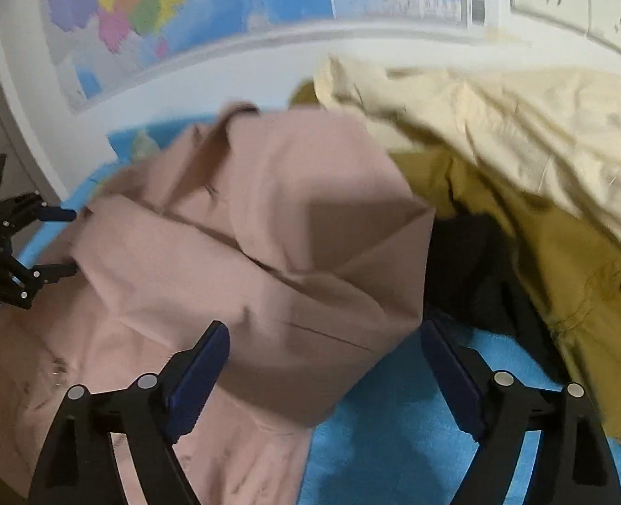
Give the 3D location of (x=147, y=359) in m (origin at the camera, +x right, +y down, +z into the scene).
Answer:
(-0.126, 0.082, 0.178)

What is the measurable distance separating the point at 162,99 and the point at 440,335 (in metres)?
0.498

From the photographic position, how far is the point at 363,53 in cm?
22.0

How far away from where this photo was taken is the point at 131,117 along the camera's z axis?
436 millimetres

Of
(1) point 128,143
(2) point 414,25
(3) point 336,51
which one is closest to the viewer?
(2) point 414,25

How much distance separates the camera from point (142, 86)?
0.363 m

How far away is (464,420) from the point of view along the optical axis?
0.062 meters

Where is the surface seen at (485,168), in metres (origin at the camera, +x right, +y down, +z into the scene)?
(0.111, -0.054, 0.149)

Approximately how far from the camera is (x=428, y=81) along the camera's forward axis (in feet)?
0.560

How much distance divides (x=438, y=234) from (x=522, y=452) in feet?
0.489

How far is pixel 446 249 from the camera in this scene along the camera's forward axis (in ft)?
0.476

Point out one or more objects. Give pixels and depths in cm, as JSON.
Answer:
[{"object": "blue cloth", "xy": [392, 456], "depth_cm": 12.4}]

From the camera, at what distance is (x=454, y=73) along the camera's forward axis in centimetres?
18.3

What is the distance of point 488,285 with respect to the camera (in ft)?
0.430

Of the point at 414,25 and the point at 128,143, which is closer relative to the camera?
the point at 414,25

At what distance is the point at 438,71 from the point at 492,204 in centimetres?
13.7

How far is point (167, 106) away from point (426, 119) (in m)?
0.421

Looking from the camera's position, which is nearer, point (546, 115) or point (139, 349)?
point (546, 115)
